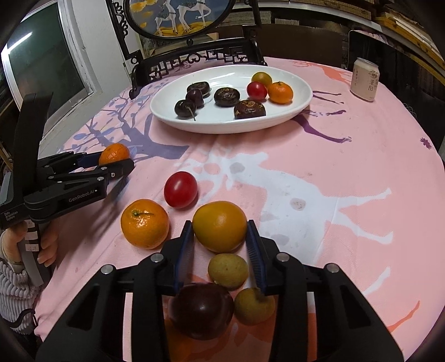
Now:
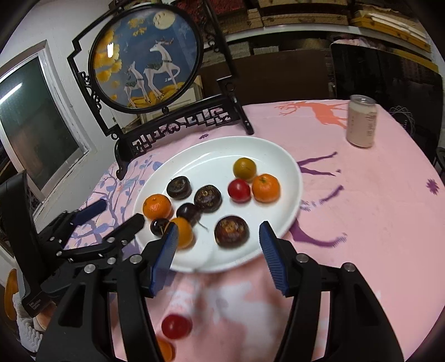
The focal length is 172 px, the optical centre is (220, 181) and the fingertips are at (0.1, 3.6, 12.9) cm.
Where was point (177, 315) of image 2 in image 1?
[187, 173]
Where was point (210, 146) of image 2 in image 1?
[229, 69]
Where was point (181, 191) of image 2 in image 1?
[202, 89]
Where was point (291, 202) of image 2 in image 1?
[301, 102]
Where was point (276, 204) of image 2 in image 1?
[288, 106]
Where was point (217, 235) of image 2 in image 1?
[237, 109]
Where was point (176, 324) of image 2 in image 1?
[183, 185]
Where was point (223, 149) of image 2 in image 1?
[241, 73]
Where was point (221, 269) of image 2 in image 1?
[238, 129]
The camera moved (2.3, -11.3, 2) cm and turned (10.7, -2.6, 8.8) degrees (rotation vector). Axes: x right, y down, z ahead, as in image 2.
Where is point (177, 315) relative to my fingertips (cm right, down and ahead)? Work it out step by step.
Same point in image 1: (187, 173)
Lens distortion: too large to triangulate
Depth by eye ≈ 13.1 cm
Right of the camera ≈ -4.4 cm
Down from the camera ≈ 13.7 cm
Offset = (right, down, depth) − fingertips = (-4.4, 13.7, 13.1) − (0.1, 3.6, 12.9) = (-4.5, 10.1, 0.2) cm
Between the fingers? no
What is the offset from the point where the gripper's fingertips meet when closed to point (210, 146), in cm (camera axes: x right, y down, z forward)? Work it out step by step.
Same point in image 1: (229, 69)
Lens distortion: too large to triangulate
Depth by eye ≈ 33.2 cm
Right of the camera ≈ -1.8 cm
Down from the camera ≈ -7.0 cm
Offset = (right, down, depth) − fingertips = (-1.8, -7.0, 33.2) − (0.1, 3.6, 12.9) = (-1.9, -10.6, 20.3) cm
Between the fingers? no
